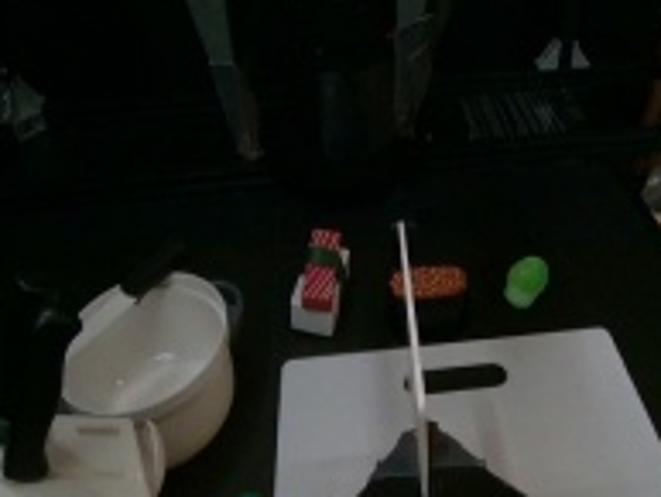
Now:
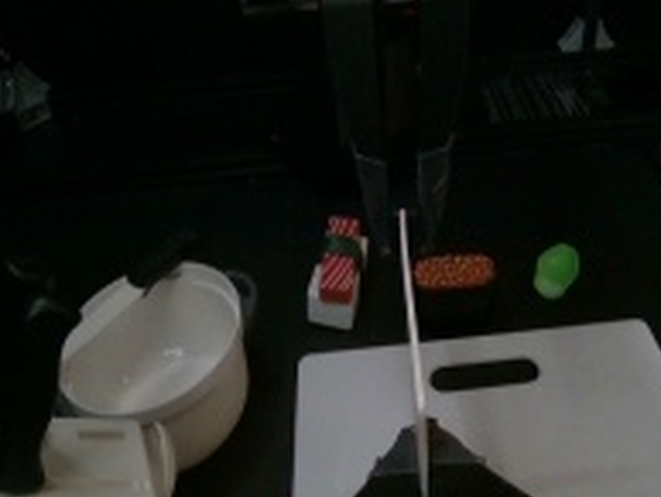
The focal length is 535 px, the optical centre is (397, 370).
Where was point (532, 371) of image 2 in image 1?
[500, 376]
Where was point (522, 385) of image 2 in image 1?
[490, 389]
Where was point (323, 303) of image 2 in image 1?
[306, 311]
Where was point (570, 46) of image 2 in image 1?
[547, 65]
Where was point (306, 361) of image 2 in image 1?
[290, 366]
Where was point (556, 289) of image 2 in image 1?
[526, 299]
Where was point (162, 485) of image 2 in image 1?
[153, 476]
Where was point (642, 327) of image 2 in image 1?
[604, 335]
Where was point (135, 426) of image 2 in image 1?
[128, 424]
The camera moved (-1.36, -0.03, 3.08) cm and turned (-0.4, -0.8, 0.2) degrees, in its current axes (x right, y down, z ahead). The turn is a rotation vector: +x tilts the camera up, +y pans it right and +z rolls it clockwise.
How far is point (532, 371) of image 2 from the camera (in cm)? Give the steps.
In image 1: (500, 376)
Lens distortion: small
Corrected for the turn = (500, 376) rotated by (0.4, 0.8, -0.2) degrees = (508, 372)
Disparity in x = 508 - 532 = -24 px
Pixels from centre = 508 - 397 = 111 px
Depth = (focal length * move right - pixels from centre * move ahead) / disparity = (535 * (-1.36) - 111 * 3.08) / (-24) = (-727.6 - 341.88) / (-24) = -1069.48 / (-24) = 44.6 cm
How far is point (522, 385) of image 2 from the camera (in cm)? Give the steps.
In image 1: (490, 389)
Lens distortion: small
Corrected for the turn = (490, 389) rotated by (0.4, 0.8, -0.2) degrees = (498, 385)
Disparity in x = 498 - 522 = -24 px
Pixels from centre = 498 - 397 = 101 px
Depth = (focal length * move right - pixels from centre * move ahead) / disparity = (535 * (-1.36) - 101 * 3.08) / (-24) = (-727.6 - 311.08) / (-24) = -1038.68 / (-24) = 43.3 cm
